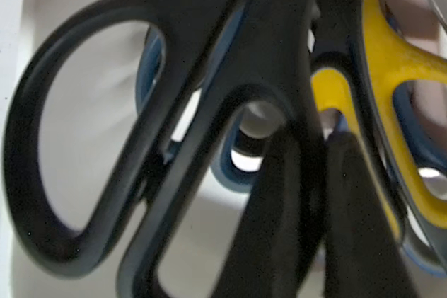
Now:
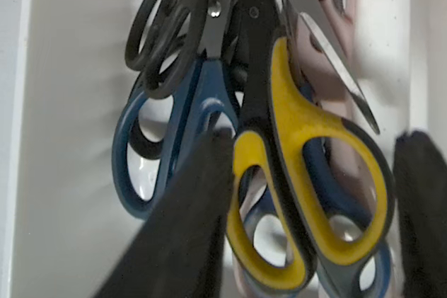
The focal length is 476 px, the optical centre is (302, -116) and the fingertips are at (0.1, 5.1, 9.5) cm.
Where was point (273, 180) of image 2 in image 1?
[359, 127]
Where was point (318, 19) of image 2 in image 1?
out of view
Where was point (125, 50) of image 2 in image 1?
out of view
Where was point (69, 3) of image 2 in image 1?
out of view
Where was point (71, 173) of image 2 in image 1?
[85, 103]
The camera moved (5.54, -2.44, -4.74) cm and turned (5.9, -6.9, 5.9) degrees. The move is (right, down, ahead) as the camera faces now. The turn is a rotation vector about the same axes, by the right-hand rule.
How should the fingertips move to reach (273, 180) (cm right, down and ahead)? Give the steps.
Same point in image 1: (359, 127)
Lens distortion: small
With the camera's turn undone = (359, 127) rotated by (-5.9, 6.9, -5.9) degrees = (454, 189)
Parallax in x = 454 - 273 = 181 px
Pixels from centre = 454 - 302 = 152 px
Depth = (focal length × move right - pixels from centre × move ahead) / parallax = (476 × 5.54 - 152 × (-4.74)) / 181 = (2637.04 - (-720.48)) / 181 = 3357.52 / 181 = 18.5 cm
Right of the camera ≈ -1.1 cm
Down from the camera ≈ 10.7 cm
From the fingertips = (right, down, depth) - fingertips = (-1.1, 10.7, 18.5) - (0.1, 5.1, 9.5) = (-1.2, 5.6, 9.0) cm
Between the fingers? no
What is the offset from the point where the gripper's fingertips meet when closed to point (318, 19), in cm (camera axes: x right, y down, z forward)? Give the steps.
Same point in image 1: out of view, so can't triangulate
Estimated depth ≈ 21.0 cm
Right of the camera ≈ 0.7 cm
Down from the camera ≈ 5.5 cm
From the fingertips = (right, down, depth) - fingertips = (0.7, 5.5, 21.0) - (0.1, 5.1, 9.5) = (0.6, 0.4, 11.5) cm
Between the fingers? no
